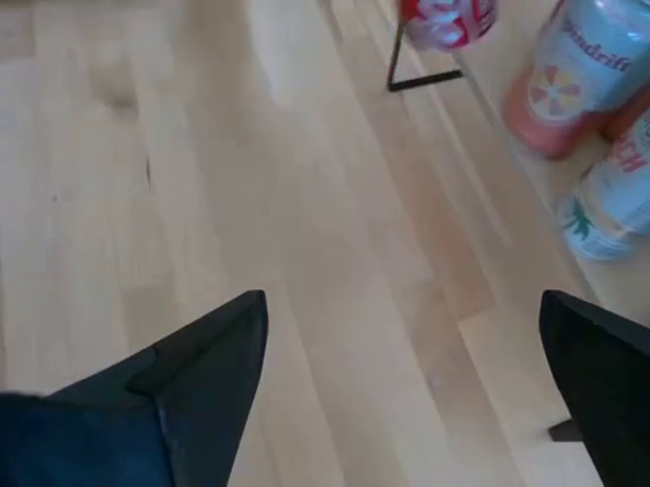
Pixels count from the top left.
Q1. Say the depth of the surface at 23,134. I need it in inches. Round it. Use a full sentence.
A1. The z-distance from the camera to the surface at 23,134 is 19 inches.

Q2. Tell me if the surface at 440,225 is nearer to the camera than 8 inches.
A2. No.

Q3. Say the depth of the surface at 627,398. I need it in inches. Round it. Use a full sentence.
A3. The camera sees the surface at 627,398 at a depth of 3 inches.

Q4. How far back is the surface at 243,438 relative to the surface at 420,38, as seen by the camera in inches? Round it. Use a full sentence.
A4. The front-to-back separation from the surface at 420,38 back to the surface at 243,438 is 3 inches.

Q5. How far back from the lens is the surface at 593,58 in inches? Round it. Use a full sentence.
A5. From the lens, the surface at 593,58 is about 9 inches away.

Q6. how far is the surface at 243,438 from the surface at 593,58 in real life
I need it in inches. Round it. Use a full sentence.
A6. The vector from the surface at 593,58 to the surface at 243,438 has a length of 14 inches.

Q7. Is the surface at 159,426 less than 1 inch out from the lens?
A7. No.

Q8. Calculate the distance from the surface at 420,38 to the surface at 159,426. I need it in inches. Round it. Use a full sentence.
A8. The distance from the surface at 420,38 to the surface at 159,426 is 12 inches.

